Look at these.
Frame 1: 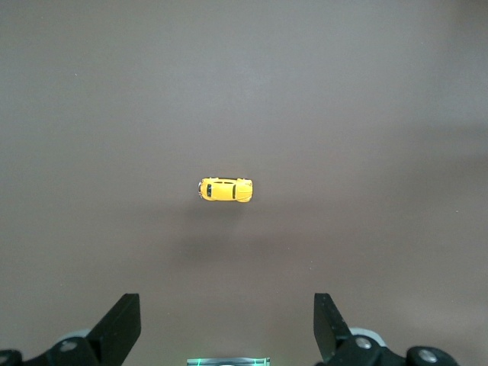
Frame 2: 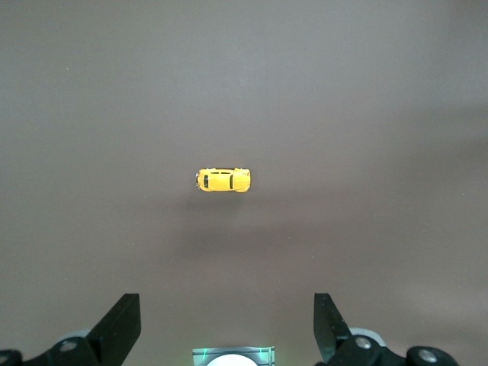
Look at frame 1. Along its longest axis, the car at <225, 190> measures 4.2 inches.
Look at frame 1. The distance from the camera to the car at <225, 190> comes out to 23.1 inches.
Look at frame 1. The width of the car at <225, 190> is 1.8 inches.
